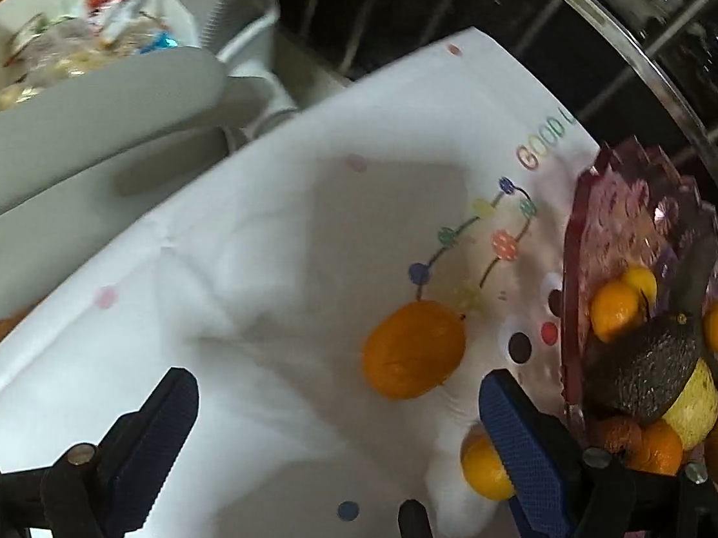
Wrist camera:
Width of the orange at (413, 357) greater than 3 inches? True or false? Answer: False.
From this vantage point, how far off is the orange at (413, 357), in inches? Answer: It's about 5.8 inches away.
